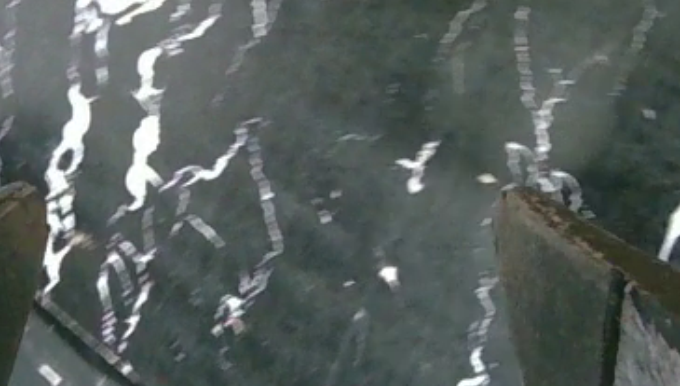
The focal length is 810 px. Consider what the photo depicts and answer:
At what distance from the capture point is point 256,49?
24.5 cm

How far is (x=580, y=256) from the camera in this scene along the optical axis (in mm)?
110

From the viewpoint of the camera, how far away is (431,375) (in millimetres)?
242

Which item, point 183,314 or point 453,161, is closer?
point 453,161

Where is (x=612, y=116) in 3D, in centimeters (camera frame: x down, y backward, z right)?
(-1.9, -19.8, 6.6)

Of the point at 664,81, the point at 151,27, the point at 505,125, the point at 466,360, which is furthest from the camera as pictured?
the point at 151,27

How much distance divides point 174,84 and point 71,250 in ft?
0.286

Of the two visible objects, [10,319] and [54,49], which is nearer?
[10,319]

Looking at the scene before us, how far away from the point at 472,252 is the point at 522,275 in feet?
0.293

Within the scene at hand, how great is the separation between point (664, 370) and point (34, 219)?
10.9 centimetres

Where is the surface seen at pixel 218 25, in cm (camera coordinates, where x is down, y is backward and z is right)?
(-5.3, -24.9, -3.8)

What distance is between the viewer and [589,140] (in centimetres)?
20.2

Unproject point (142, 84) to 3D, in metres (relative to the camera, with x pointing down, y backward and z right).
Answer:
(-0.037, -0.271, -0.067)

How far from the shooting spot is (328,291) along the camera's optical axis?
25.3 centimetres

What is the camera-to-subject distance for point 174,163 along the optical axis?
0.272 meters

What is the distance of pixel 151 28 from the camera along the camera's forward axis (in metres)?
0.263

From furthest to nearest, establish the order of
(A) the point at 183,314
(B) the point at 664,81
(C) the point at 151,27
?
(A) the point at 183,314, (C) the point at 151,27, (B) the point at 664,81

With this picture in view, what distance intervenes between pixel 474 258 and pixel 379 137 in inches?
1.67

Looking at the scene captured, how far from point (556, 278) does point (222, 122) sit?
6.26 inches

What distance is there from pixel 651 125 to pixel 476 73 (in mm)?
45

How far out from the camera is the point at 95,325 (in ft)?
1.025

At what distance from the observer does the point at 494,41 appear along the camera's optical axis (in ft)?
0.681

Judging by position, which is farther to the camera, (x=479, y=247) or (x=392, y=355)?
(x=392, y=355)
